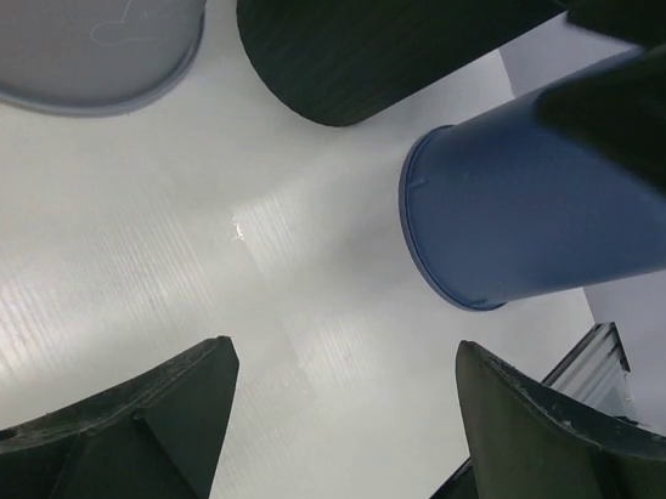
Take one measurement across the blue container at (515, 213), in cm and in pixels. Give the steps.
Physical span ≈ 19.1 cm
Edges: (532, 94), (576, 285)
Span in pixels = √((576 - 532)² + (285 - 94)²) = 196 px
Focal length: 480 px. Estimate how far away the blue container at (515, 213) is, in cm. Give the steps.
Depth = focal length × physical span / span in pixels = 480 × 19.1 / 196 = 46.8 cm
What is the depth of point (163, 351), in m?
0.377
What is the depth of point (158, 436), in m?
0.094
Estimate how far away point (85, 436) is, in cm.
7.3
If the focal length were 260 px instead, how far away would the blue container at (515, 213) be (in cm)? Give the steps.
Depth = focal length × physical span / span in pixels = 260 × 19.1 / 196 = 25.3 cm
